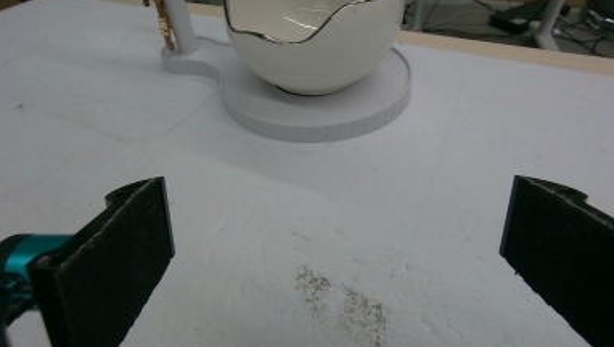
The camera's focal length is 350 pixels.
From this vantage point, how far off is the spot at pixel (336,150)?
255 millimeters
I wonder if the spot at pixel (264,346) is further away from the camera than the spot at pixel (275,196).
no
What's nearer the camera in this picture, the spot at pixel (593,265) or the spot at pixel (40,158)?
the spot at pixel (593,265)
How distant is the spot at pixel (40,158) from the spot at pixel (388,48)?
278 millimeters
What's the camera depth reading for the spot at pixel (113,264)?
65 millimeters
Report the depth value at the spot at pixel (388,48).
258 millimeters
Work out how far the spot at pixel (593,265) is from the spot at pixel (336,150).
192 millimeters
